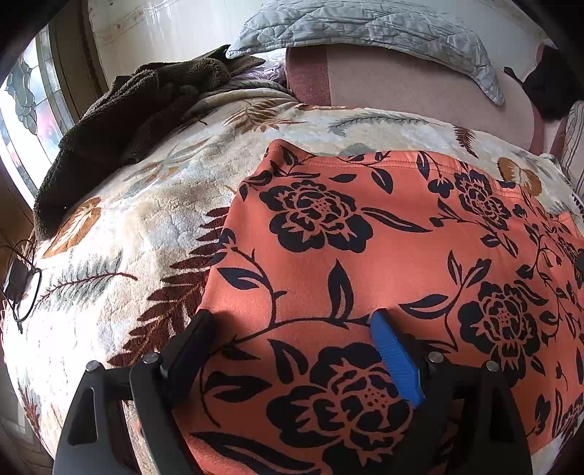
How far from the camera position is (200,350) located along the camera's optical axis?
87mm

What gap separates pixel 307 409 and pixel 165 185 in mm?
226

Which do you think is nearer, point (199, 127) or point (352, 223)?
point (352, 223)

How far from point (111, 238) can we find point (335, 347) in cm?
24.5

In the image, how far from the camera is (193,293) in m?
0.144

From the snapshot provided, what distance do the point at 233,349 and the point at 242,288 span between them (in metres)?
0.033

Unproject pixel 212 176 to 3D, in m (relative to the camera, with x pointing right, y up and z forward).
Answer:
(-0.085, 0.082, 0.224)

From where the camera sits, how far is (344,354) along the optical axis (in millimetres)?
96

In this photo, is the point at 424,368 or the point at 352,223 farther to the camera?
the point at 352,223

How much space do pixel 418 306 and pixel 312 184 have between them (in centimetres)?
11.8

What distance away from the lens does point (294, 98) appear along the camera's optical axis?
1.415 ft

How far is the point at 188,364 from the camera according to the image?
0.245 feet

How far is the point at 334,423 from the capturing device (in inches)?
2.93

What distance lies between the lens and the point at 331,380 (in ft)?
0.289

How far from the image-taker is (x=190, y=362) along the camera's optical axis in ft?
0.250

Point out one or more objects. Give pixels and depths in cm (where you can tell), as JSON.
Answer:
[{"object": "leaf-patterned fleece blanket", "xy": [120, 227], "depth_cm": 19.2}, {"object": "grey quilted pillow", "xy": [365, 33]}, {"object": "dark brown fleece garment", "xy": [120, 128], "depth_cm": 28.1}, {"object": "pink sheet", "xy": [401, 87], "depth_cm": 35.2}]

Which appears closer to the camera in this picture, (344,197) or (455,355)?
(455,355)

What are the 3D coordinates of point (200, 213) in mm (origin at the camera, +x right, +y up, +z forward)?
(-81, 34, 189)
